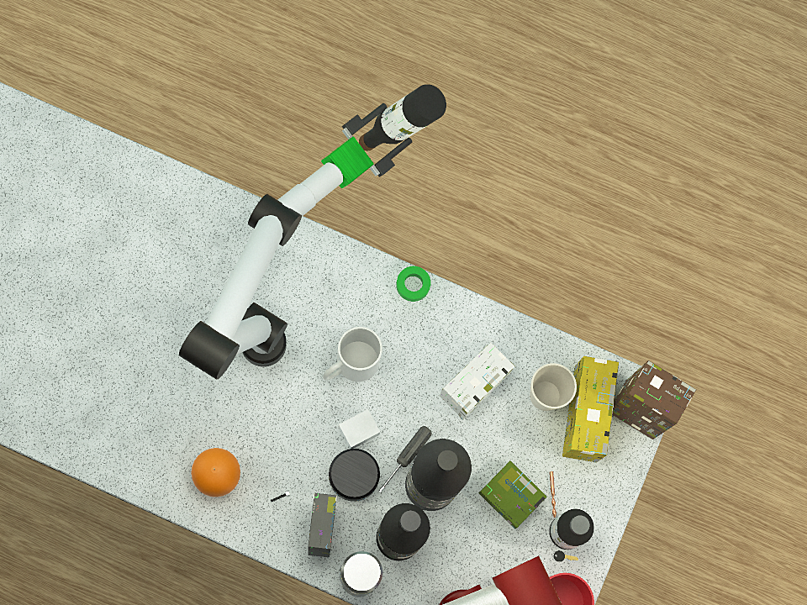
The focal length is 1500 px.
Input: please estimate depth for the can at (354, 475)
Use feet.
Output: ~8.2 feet
Input: please estimate depth for the bottle at (403, 532)
Use feet.
Output: ~7.4 feet
Input: please estimate depth for the point at (378, 360)
Use feet.
Output: ~8.1 feet
Input: please estimate depth for the box at (477, 381)
Use feet.
Output: ~8.2 feet
Input: please estimate depth for the point at (488, 8)
Use feet.
Output: ~11.5 feet
Input: please estimate depth for the block at (359, 429)
Use feet.
Output: ~8.2 feet
Input: Which object lies further away from the lens, the point at (360, 409) or the point at (597, 40)?
Output: the point at (597, 40)
Input: Calculate the distance from the block at (359, 429) to the box at (477, 381). Use feet.
Output: ~0.7 feet
